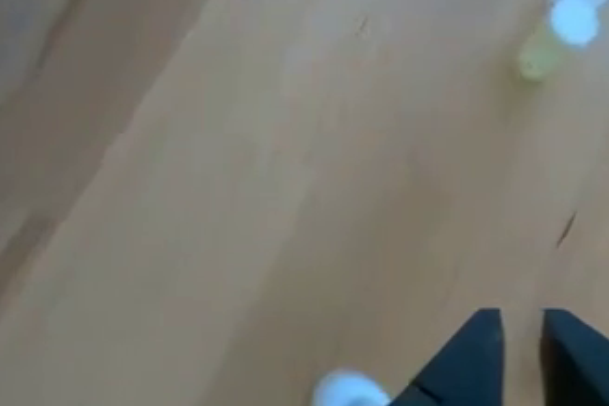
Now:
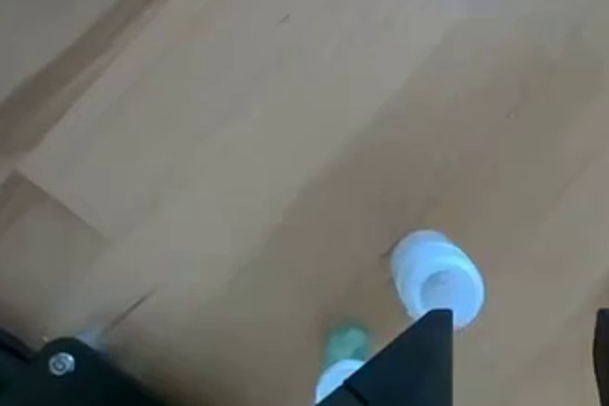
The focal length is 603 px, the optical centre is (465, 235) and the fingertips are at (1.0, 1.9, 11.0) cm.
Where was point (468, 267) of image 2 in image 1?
[376, 388]
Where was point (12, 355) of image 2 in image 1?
out of view
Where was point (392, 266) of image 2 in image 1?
out of view
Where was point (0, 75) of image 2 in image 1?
out of view
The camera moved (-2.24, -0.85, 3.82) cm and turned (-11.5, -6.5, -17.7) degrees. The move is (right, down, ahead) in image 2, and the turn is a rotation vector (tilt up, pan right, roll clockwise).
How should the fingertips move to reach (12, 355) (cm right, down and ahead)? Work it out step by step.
Same point in image 1: out of view, so can't triangulate
Depth by eye ≈ 25.0 cm
Right of the camera ≈ -19.1 cm
Down from the camera ≈ 5.0 cm
From the fingertips = (right, down, depth) − fingertips = (-19.1, 5.0, 25.0) − (1.0, 1.9, 11.0) = (-20.1, 3.1, 14.0) cm
Between the fingers? no
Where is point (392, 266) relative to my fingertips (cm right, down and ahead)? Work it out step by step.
Same point in image 1: out of view, so can't triangulate
Depth by eye ≈ 28.4 cm
Right of the camera = (x − centre x) × depth / focal length = (392 − 465) × 28.4 / 603 = -3.4 cm
Down from the camera = (y − centre y) × depth / focal length = (266 − 235) × 28.4 / 603 = 1.5 cm
From the fingertips = (right, down, depth) − fingertips = (-3.4, 1.5, 28.4) − (1.0, 1.9, 11.0) = (-4.4, -0.4, 17.4) cm
Between the fingers? no
